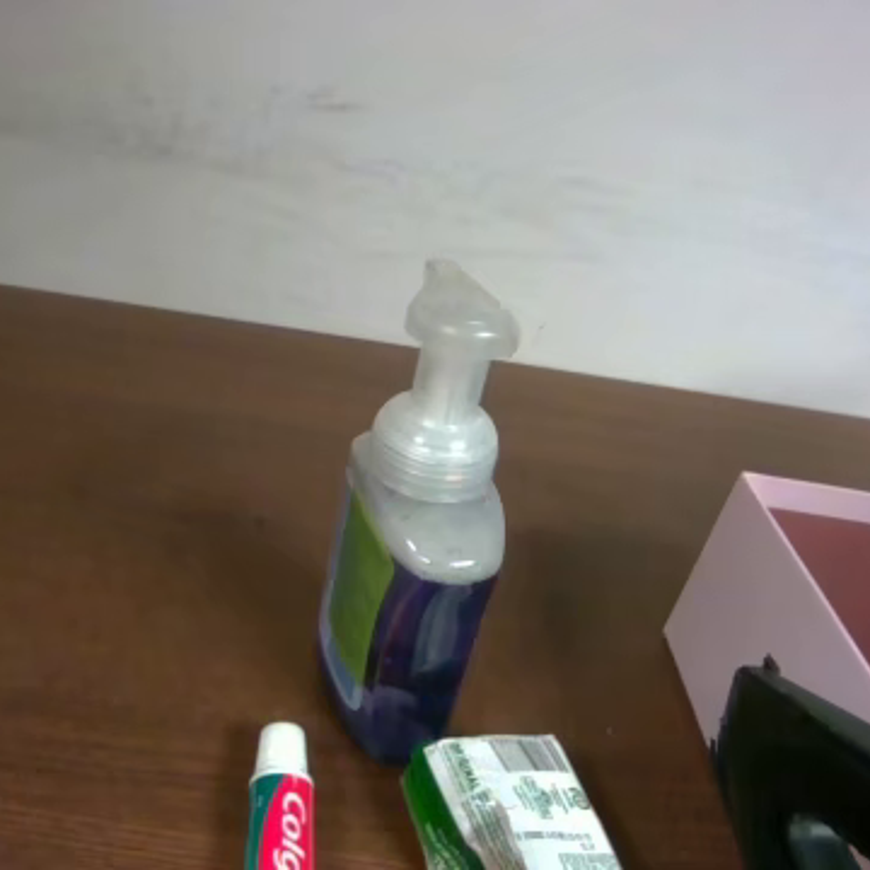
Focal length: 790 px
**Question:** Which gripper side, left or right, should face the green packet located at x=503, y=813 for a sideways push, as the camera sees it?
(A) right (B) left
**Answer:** (A) right

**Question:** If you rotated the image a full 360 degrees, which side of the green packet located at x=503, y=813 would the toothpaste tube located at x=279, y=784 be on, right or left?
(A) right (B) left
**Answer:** (B) left

